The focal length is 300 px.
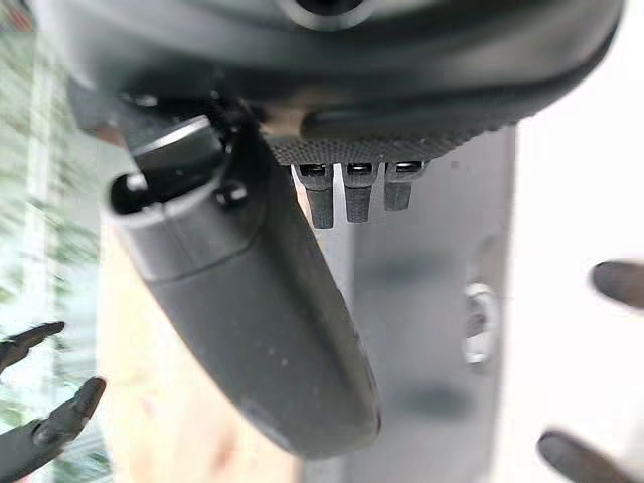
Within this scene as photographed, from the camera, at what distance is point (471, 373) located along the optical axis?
1.664 feet

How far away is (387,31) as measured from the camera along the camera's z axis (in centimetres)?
4.2

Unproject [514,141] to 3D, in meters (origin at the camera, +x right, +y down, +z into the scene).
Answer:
(0.346, -0.196, 0.542)

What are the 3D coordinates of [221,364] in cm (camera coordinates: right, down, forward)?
(-2.3, 2.6, 7.0)

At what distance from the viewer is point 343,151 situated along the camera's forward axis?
0.076m

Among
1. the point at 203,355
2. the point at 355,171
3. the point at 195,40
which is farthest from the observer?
the point at 355,171

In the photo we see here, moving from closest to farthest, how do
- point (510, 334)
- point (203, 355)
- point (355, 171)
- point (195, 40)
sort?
point (195, 40), point (203, 355), point (355, 171), point (510, 334)

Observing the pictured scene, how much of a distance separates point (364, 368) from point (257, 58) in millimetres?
85

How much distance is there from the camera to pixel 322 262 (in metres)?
0.079

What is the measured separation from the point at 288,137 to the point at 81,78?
0.036 m

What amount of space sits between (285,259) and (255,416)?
1.77 inches

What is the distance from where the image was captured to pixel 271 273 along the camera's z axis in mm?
62

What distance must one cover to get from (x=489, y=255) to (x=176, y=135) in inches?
22.96

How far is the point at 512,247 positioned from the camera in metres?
0.542

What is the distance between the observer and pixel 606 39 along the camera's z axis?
4.9 centimetres

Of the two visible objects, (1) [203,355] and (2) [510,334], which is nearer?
(1) [203,355]

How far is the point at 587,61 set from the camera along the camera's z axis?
0.165 feet

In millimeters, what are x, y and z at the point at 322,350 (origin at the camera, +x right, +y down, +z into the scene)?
(0, 25, 77)

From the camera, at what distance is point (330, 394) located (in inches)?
3.28

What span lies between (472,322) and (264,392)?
0.513m

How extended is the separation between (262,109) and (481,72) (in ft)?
0.121

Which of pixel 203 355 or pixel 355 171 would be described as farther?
pixel 355 171

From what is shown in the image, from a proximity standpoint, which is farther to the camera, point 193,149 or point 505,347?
point 505,347
